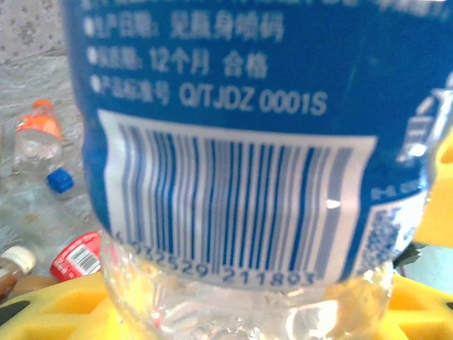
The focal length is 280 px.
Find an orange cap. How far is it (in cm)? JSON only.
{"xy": [43, 102], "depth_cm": 45.7}
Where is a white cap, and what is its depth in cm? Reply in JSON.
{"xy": [18, 254], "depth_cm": 29.1}
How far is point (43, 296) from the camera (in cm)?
6.6
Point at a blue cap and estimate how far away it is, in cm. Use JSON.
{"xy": [60, 182], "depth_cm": 35.8}
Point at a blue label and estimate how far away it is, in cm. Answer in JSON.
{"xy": [263, 134], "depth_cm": 5.0}
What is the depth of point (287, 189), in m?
0.053
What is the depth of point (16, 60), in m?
0.554
